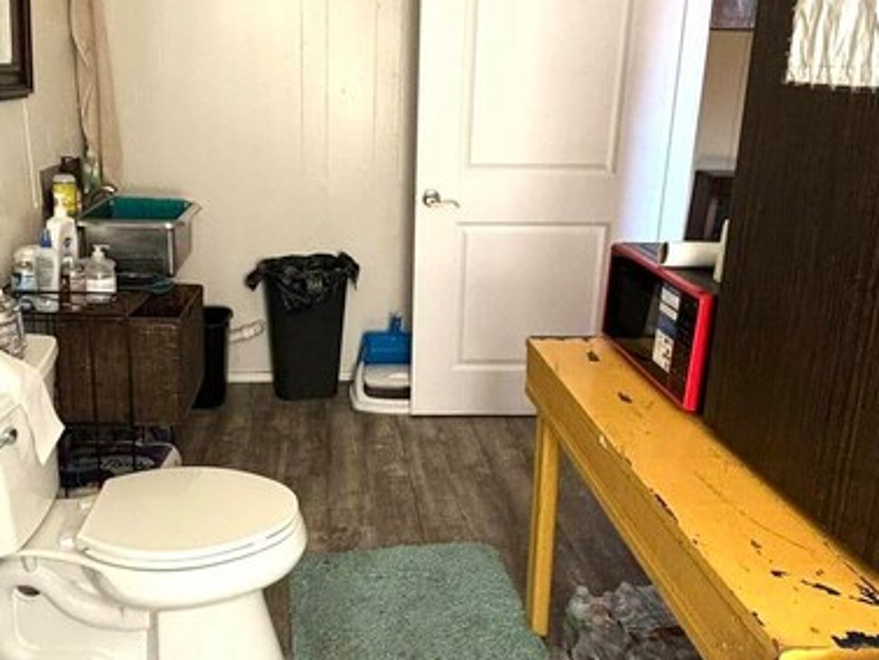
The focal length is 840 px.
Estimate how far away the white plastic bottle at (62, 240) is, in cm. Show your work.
Opposite edges: (57, 205), (69, 274)
Real span ≈ 20.1 cm
Span in pixels = sqrt((69 - 57)^2 + (274 - 205)^2) = 70 px
Distance = focal length * real span / span in pixels = 840 * 20.1 / 70 = 241.2 cm
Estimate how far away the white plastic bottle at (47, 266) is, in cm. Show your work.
Opposite edges: (48, 235), (47, 298)
Real span ≈ 17.1 cm
Span in pixels = sqrt((48 - 47)^2 + (298 - 235)^2) = 63 px
Distance = focal length * real span / span in pixels = 840 * 17.1 / 63 = 228.0 cm
